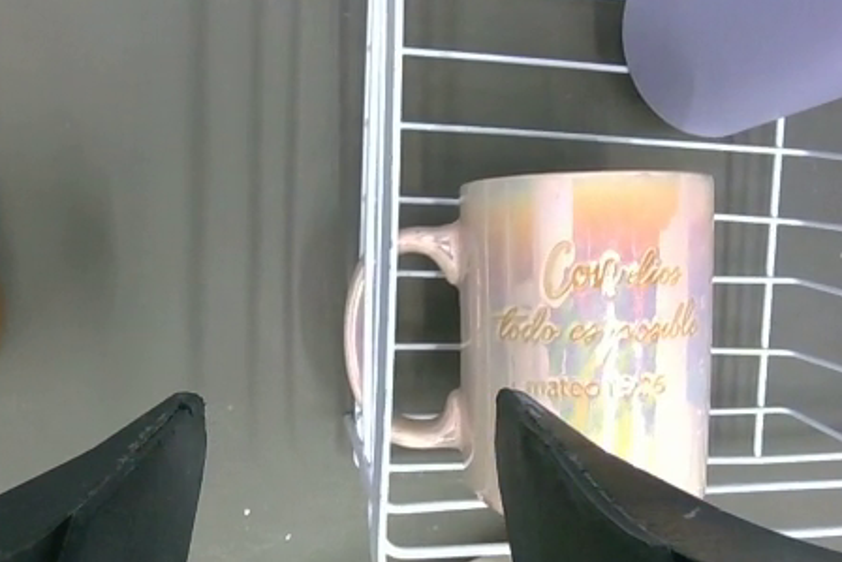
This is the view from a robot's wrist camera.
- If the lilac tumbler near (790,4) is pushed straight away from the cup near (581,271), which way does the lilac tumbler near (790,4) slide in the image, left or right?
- right
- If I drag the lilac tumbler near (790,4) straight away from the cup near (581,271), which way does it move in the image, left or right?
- right
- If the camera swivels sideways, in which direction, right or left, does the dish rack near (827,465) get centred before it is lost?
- right
